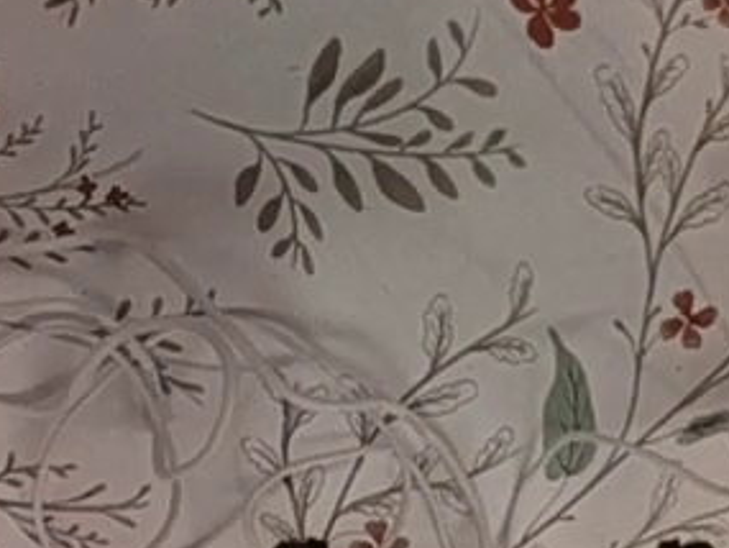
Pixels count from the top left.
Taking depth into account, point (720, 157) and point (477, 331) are 7.0 centimetres apart.
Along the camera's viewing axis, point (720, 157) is 18.9 centimetres out.
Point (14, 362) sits 17.4 centimetres from the camera.
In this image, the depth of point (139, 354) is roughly 17.7 centimetres.
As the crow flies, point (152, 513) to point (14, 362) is 4.3 centimetres.
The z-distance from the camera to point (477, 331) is 18.6 centimetres.
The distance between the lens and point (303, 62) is 17.4 centimetres.
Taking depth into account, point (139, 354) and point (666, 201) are 12.0 centimetres apart.
